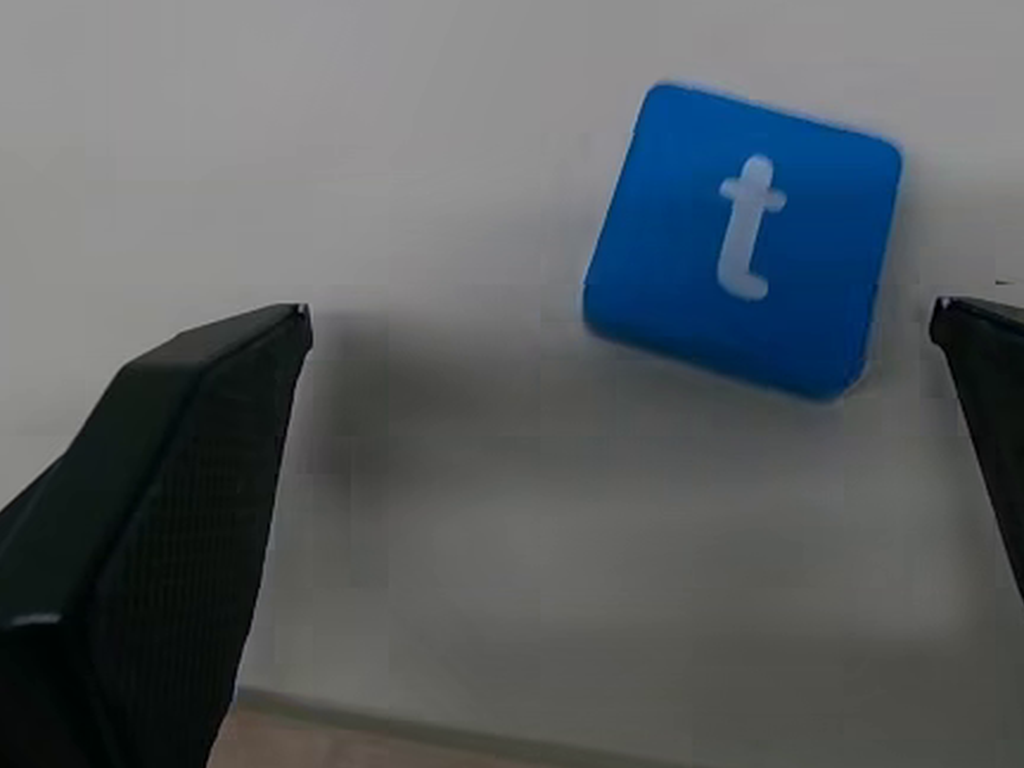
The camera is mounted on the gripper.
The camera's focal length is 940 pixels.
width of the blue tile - 30 mm
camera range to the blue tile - 103 mm
